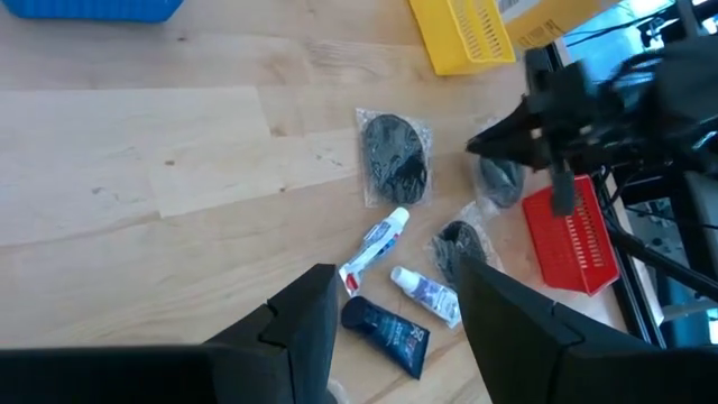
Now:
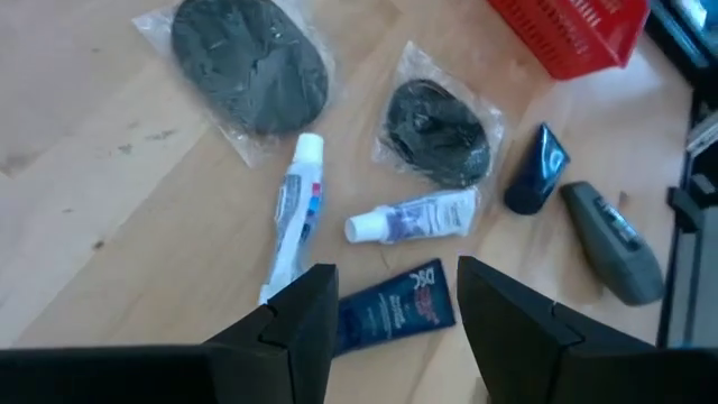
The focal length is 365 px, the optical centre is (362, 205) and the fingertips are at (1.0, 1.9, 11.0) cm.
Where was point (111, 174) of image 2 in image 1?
[307, 163]
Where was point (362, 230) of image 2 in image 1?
[402, 277]
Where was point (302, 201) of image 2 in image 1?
[385, 238]
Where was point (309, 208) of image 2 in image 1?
[387, 243]
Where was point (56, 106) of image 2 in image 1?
[306, 120]
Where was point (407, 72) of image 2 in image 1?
[465, 216]
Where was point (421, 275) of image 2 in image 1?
[416, 330]
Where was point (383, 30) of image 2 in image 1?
[460, 188]
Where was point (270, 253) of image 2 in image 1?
[356, 251]
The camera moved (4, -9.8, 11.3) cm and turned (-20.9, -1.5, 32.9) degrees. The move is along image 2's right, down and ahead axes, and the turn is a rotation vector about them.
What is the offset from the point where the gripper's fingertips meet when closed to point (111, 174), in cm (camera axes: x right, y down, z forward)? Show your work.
In image 1: (307, 163)
Lens distortion: small
Without the rotation = (307, 163) rotated by (20.9, 1.5, -32.9) degrees = (257, 64)
Shift in x = 257 - 111 = 146 px
Pixels from centre = 257 - 362 = -105 px
Depth = (focal length * move right - pixels from centre * move ahead) / shift = (365 * 4 - (-105) * 11.3) / 146 = (1460 - (-1186.5)) / 146 = 2646.5 / 146 = 18.1 cm
Right of the camera ~ -12.6 cm
Down from the camera ~ -1.6 cm
From the fingertips = (right, down, depth) - fingertips = (-12.6, -1.6, 18.1) - (1.0, 1.9, 11.0) = (-13.6, -3.5, 7.1) cm
Is that point where the fingertips would close? no
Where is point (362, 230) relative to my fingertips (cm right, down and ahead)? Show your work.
In image 1: (402, 277)
Lens distortion: small
Without the rotation = (402, 277) rotated by (20.9, 1.5, -32.9) degrees = (407, 113)
Shift in y = 113 - 230 = -117 px
Pixels from centre = 113 - 205 = -92 px
Depth = (focal length * move down - pixels from centre * move ahead) / shift = (365 * (-9.8) - (-92) * 11.3) / (-117) = (-3577 - (-1039.6)) / (-117) = -2537.4 / (-117) = 21.7 cm
Right of the camera = (x - centre x) * depth / focal length = (362 - 362) * 21.7 / 365 = 0.0 cm
Down from the camera = (y - centre y) * depth / focal length = (230 - 205) * 21.7 / 365 = 1.5 cm
From the fingertips = (right, down, depth) - fingertips = (0.0, 1.5, 21.7) - (1.0, 1.9, 11.0) = (-1.0, -0.4, 10.7) cm
Is that point where the fingertips would close? no
